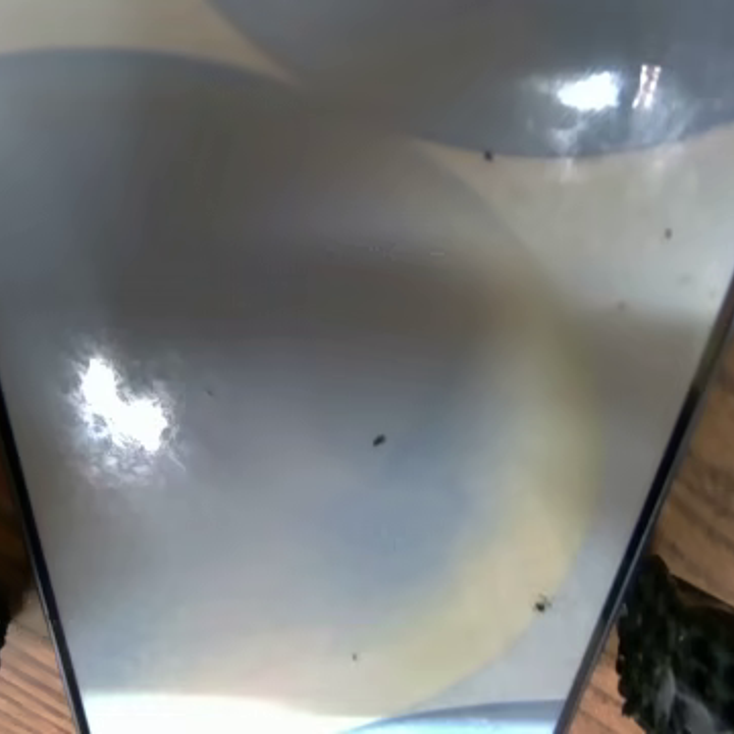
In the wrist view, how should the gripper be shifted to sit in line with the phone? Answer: 0.5 cm right / 5.5 cm up
